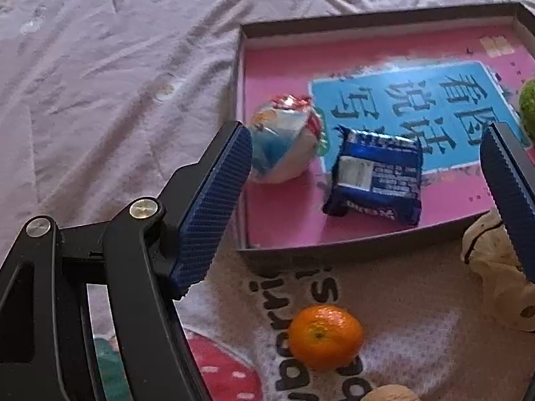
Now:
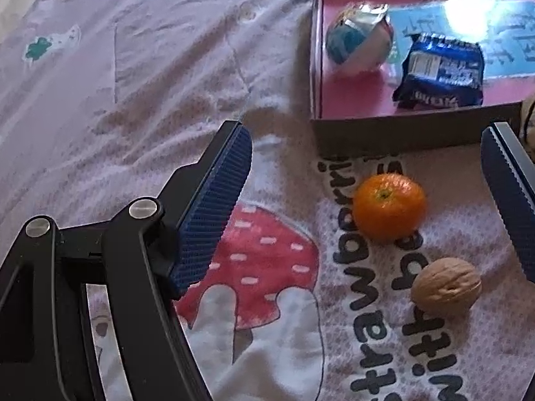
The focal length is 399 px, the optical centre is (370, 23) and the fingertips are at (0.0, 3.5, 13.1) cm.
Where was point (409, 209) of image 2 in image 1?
[346, 348]
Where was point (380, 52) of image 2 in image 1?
[306, 156]
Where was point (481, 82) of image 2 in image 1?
[419, 185]
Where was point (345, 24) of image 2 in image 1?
[266, 131]
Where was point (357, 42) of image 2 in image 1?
[280, 153]
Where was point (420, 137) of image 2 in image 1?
[354, 257]
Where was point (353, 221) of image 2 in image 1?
[291, 348]
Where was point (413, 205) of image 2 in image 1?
[349, 344]
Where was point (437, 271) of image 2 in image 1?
out of view
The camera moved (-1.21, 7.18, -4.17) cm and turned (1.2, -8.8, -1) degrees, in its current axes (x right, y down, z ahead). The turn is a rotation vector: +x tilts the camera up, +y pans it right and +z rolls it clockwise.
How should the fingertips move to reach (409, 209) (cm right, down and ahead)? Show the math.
Match in image 1: (346, 348)
Lens distortion: too large to triangulate
Depth ≈ 19.4 cm
Right of the camera ≈ 2.1 cm
Down from the camera ≈ 9.8 cm
From the fingertips = (right, down, depth) - fingertips = (2.1, 9.8, 19.4) - (0.0, 3.5, 13.1) = (2.1, 6.3, 6.3) cm
Is that point where the fingertips would close? no
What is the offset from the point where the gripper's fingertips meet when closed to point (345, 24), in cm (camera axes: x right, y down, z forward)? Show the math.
Match in image 1: (266, 131)
Lens distortion: small
Corrected for the turn = (266, 131) rotated by (-1.2, 8.8, 1) degrees = (327, 136)
Disparity in y = 136 - 24 = 112 px
Pixels from centre = 136 - 23 = 113 px
Depth = (focal length × move down - pixels from centre × move ahead) / disparity = (399 × 7.18 - 113 × (-4.17)) / 112 = (2864.82 - (-471.21)) / 112 = 3336.03 / 112 = 29.8 cm
Right of the camera = (x - centre x) × depth / focal length = (345 - 370) × 29.8 / 399 = -1.9 cm
Down from the camera = (y - centre y) × depth / focal length = (24 - 23) × 29.8 / 399 = 0.1 cm
From the fingertips = (right, down, depth) - fingertips = (-1.9, 0.1, 29.8) - (0.0, 3.5, 13.1) = (-1.9, -3.4, 16.7) cm
Is that point where the fingertips would close? no
